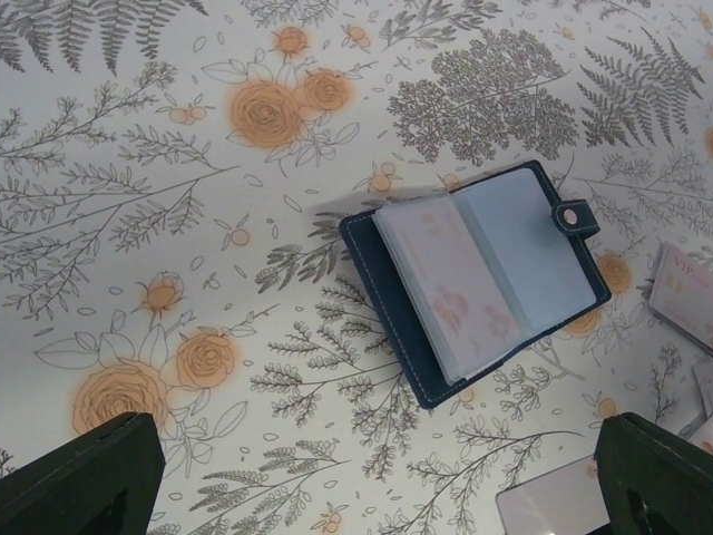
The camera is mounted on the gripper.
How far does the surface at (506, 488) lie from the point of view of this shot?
25 cm

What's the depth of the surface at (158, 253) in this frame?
24 cm

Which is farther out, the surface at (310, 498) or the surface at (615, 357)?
The surface at (615, 357)

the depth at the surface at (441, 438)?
25 cm

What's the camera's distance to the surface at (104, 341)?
23 cm

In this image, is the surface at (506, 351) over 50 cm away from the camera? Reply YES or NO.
NO

